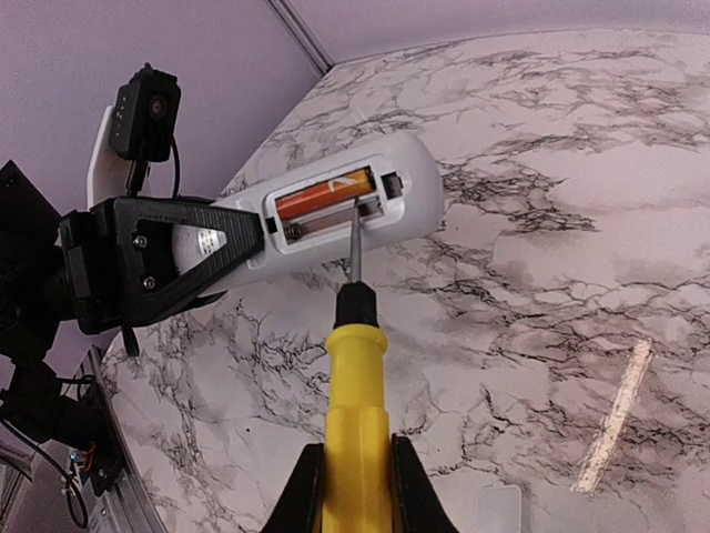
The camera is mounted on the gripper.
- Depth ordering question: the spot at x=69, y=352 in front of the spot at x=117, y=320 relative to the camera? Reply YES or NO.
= NO
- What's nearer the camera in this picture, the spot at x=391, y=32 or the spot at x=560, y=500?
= spot at x=560, y=500
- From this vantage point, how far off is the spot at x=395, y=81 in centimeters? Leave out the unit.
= 51.4
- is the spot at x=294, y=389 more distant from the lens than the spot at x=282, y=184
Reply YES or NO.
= YES
